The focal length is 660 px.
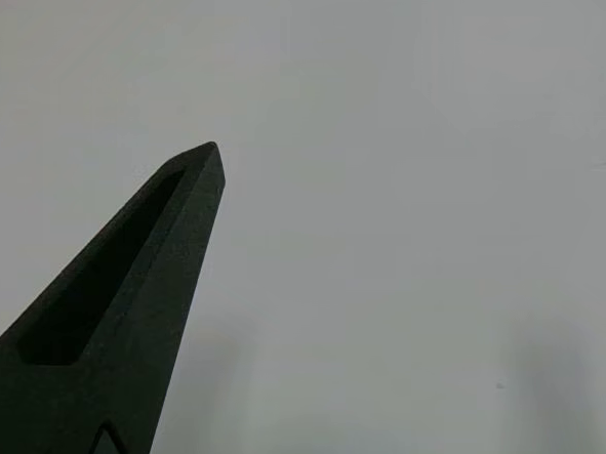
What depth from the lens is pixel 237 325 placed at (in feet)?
0.77

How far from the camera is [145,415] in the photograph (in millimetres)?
103

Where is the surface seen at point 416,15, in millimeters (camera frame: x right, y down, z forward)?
(62, -115, 351)

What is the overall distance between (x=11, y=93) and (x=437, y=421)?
24.3cm

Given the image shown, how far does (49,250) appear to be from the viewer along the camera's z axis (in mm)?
261

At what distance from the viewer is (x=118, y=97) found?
31.8 cm

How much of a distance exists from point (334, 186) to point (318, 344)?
72 mm

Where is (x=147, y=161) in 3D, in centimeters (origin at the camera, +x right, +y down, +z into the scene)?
(-6.3, -2.8, 28.9)

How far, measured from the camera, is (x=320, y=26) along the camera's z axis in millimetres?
348

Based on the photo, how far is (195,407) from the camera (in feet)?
0.71

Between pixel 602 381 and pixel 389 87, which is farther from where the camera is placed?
pixel 389 87

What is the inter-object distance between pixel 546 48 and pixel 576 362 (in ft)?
0.60

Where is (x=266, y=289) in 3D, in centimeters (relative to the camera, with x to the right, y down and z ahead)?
(-1.2, 2.2, 24.1)

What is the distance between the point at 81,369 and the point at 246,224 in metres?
0.18

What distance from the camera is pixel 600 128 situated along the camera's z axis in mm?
283

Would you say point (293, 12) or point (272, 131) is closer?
point (272, 131)

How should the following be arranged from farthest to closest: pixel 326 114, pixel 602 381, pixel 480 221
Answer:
pixel 326 114, pixel 480 221, pixel 602 381

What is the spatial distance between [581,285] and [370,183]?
0.303ft

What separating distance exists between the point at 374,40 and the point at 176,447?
21.9cm

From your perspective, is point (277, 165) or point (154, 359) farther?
point (277, 165)

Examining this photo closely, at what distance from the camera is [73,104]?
1.036 ft

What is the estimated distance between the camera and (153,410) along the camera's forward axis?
10.6cm

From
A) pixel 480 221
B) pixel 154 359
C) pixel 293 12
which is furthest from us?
pixel 293 12
